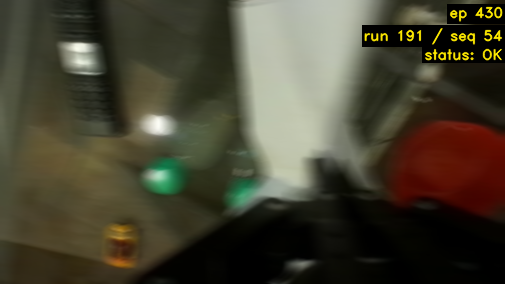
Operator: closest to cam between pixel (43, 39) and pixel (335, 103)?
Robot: Pixel (335, 103).
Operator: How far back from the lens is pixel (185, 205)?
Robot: 489 mm.
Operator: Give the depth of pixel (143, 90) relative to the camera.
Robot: 443 mm.
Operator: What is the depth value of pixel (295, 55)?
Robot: 164 mm.
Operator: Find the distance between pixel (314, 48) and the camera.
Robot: 157 mm.
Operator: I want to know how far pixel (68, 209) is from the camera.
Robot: 539 mm.
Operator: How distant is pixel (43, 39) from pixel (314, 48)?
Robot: 416 mm.
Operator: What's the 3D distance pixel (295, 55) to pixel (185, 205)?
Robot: 368 mm.
